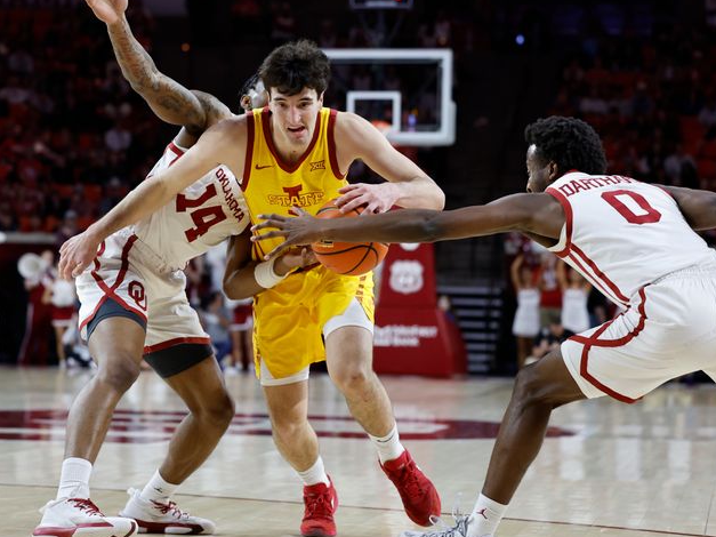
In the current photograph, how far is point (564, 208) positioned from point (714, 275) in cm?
54

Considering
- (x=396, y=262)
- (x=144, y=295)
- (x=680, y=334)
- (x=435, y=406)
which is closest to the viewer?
(x=680, y=334)

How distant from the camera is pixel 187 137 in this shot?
5.01 metres

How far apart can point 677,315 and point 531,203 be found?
586 millimetres

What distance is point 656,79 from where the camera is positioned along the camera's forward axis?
19.9 meters

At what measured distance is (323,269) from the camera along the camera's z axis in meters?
4.94

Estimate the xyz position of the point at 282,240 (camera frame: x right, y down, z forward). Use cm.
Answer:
(-30, -11, 492)

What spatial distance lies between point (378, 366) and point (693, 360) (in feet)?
35.5

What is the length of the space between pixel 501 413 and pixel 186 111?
618 centimetres

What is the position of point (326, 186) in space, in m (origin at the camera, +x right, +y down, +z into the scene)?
(-0.12, -0.31, 4.75)

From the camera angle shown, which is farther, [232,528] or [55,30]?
[55,30]

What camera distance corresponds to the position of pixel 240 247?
16.7 ft

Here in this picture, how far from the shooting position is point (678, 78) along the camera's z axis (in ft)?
64.8

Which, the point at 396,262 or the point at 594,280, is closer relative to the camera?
the point at 594,280

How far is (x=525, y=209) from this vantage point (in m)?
4.01

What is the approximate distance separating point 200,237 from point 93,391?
957mm

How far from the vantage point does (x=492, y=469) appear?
164 inches

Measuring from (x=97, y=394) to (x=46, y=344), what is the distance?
1205cm

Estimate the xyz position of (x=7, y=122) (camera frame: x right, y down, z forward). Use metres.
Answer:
(-5.68, -2.36, 20.04)

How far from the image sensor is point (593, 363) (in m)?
4.02

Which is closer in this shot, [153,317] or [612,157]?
[153,317]

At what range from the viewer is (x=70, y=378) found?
1362cm

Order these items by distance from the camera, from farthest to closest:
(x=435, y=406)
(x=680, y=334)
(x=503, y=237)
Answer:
(x=503, y=237) > (x=435, y=406) > (x=680, y=334)
